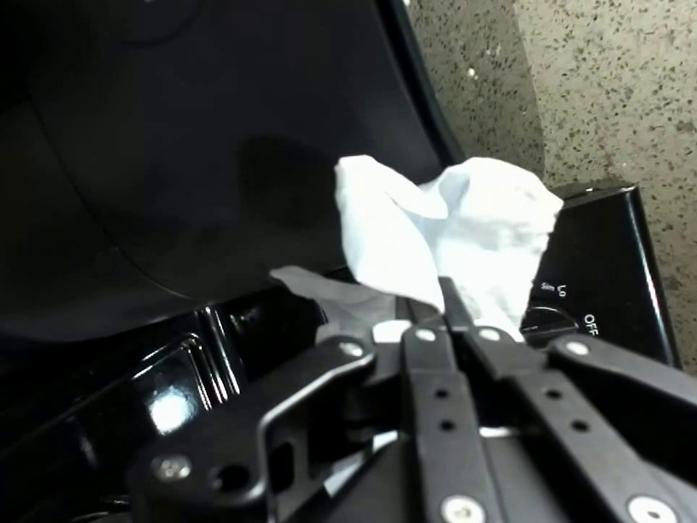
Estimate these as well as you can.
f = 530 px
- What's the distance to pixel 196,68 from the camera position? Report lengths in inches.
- 6.5 in.
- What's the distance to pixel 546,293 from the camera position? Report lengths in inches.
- 11.6 in.
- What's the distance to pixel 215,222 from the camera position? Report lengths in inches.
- 7.6 in.
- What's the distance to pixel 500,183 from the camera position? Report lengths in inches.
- 6.3 in.
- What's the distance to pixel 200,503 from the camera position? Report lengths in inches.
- 3.3 in.
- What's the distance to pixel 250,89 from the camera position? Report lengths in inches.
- 6.4 in.
